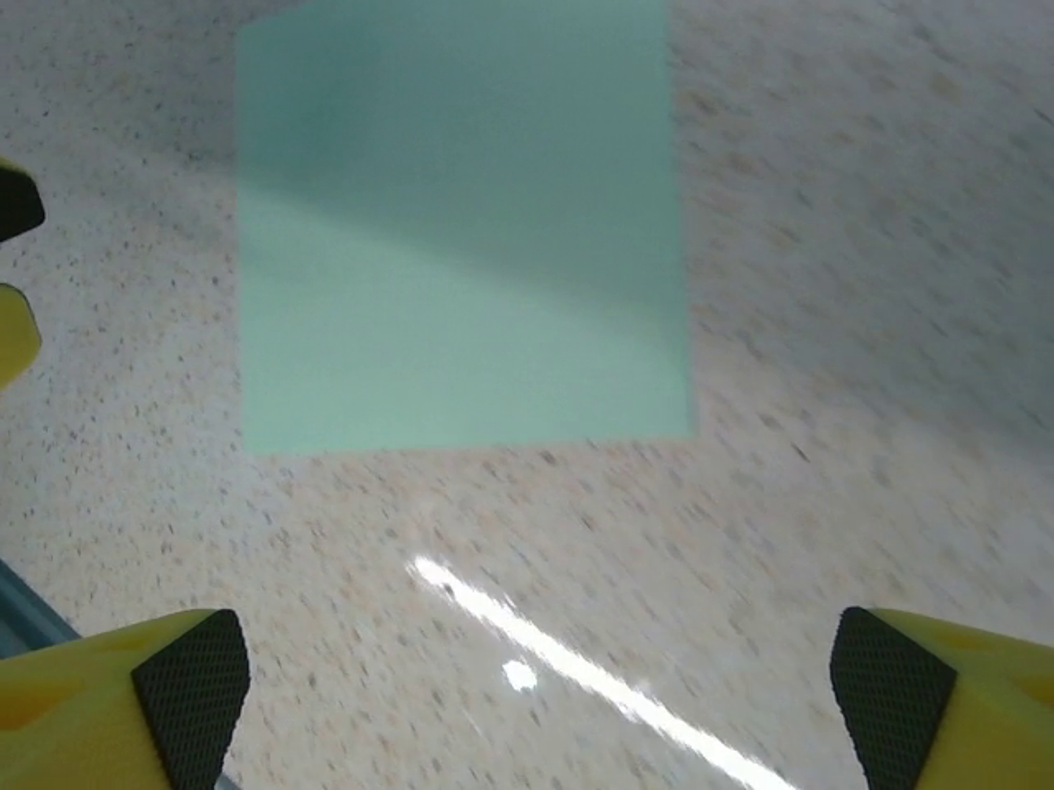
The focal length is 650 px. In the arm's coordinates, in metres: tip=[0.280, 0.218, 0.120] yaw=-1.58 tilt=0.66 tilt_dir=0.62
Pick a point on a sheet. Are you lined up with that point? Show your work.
Sheet: at (463, 231)
Going straight down, the gripper lands at: (694, 535)
Gap right in the image ≈ -0.079 m
Gap up in the image ≈ 0.105 m
Image right, in the arm's axes = (cos(yaw), sin(yaw)) = (cos(-1.58), sin(-1.58)) = (-0.009, -1.000)
Image up, in the arm's axes = (-sin(yaw), cos(yaw)) = (1.000, -0.009)
Move = gap right · image right + gap up · image up = -0.079 · (-0.009, -1.000) + 0.105 · (1.000, -0.009) = (0.106, 0.078) m
Target = tip + move = (0.280, 0.218) + (0.106, 0.078) = (0.386, 0.296) m
Distance to move = √(0.106² + 0.078²) = 0.132 m
Lined up (within 0.02 m)? 0.132 ≥ 0.02, so no
